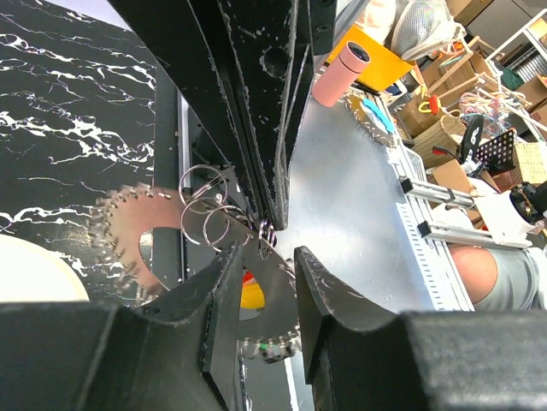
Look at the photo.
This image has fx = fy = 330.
* **depth at the point at (463, 169):** 221.2 cm
* **depth at the point at (447, 367):** 3.1 cm
* **depth at the point at (237, 271):** 12.1 cm
* **depth at the point at (259, 80):** 10.1 cm
* **depth at the point at (63, 372):** 3.0 cm
* **depth at the point at (509, 144):** 230.7 cm
* **estimated depth of the point at (486, 229):** 85.5 cm
* **the point at (259, 80) / the point at (486, 229) distance:** 94.0 cm
